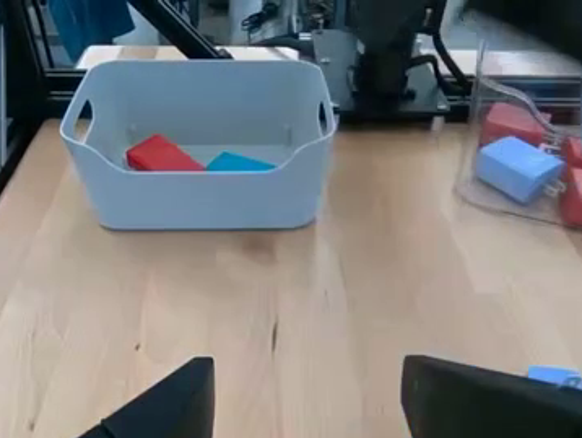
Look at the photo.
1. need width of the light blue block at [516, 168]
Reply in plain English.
Best guess: 6.0 centimetres.
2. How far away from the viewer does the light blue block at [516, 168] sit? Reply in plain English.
About 43.6 centimetres.
